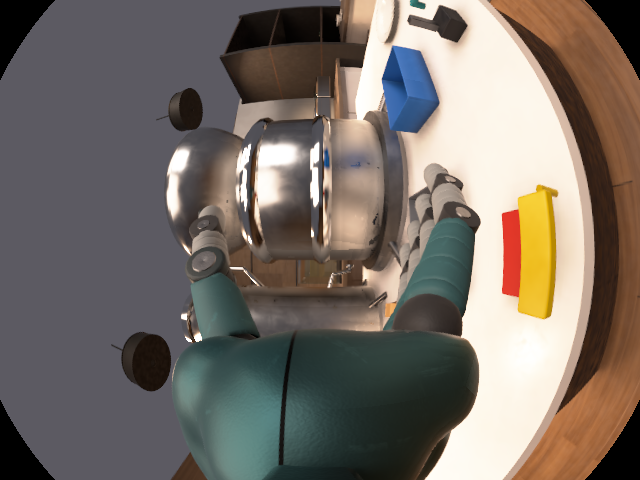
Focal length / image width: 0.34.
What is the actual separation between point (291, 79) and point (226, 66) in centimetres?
81.0

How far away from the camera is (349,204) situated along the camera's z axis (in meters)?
0.626

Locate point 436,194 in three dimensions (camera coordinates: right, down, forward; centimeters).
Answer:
(5.7, -2.2, 9.3)

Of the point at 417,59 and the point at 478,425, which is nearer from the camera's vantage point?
the point at 478,425

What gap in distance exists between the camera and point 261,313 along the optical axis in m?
0.816

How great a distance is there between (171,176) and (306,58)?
2138 mm

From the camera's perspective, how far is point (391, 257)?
687 millimetres

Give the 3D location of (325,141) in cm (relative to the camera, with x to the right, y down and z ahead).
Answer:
(1.7, -29.6, 60.2)

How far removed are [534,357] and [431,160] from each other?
0.425m

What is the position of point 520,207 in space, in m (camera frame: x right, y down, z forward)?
(0.169, -0.027, 0.124)

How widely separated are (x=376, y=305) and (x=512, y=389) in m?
0.665

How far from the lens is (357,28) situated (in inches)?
61.72

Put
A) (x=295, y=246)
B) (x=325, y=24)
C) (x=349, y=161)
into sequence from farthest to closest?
(x=325, y=24) → (x=295, y=246) → (x=349, y=161)

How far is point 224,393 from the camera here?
0.094ft

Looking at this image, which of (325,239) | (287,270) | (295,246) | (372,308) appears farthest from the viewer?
(287,270)

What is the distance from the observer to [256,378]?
29 millimetres

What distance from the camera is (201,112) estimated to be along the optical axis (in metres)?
1.884

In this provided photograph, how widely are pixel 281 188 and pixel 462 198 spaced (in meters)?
0.576

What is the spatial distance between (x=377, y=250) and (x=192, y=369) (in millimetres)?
712

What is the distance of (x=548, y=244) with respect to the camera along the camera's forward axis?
0.095 metres

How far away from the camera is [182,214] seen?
2.073 feet

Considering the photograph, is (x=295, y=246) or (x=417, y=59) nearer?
(x=417, y=59)
